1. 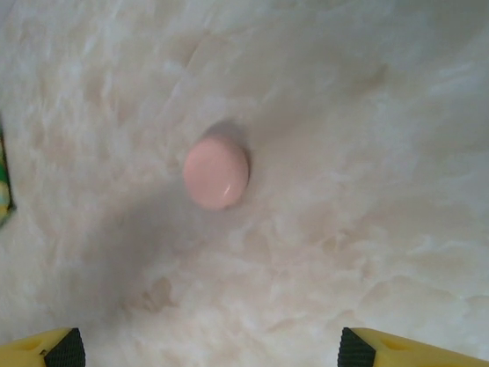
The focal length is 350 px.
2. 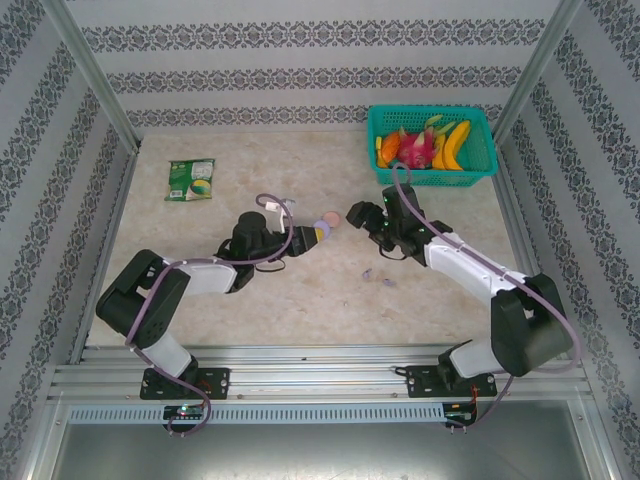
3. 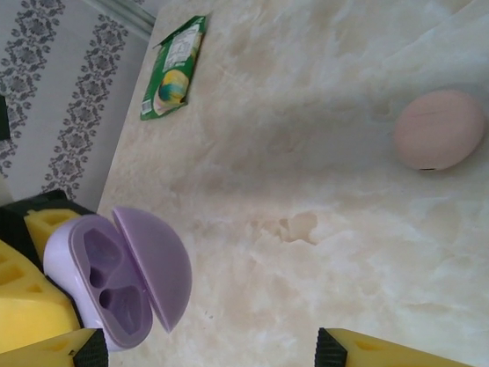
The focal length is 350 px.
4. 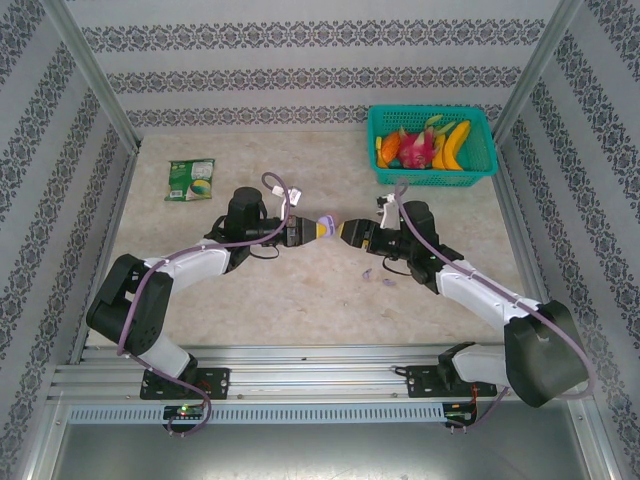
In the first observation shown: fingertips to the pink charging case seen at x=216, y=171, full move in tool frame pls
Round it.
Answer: 0 centimetres to the right; 0 centimetres up; 14 centimetres forward.
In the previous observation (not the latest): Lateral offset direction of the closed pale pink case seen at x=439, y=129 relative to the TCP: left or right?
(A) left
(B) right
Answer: (B)
